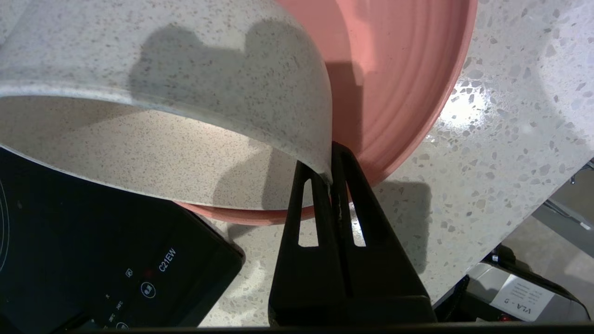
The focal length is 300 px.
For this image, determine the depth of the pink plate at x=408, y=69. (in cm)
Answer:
14.3 cm
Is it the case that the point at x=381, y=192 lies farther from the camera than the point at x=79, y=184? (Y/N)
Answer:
N
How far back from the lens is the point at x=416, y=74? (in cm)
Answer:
14.0 cm
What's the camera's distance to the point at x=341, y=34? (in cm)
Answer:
15.2 cm
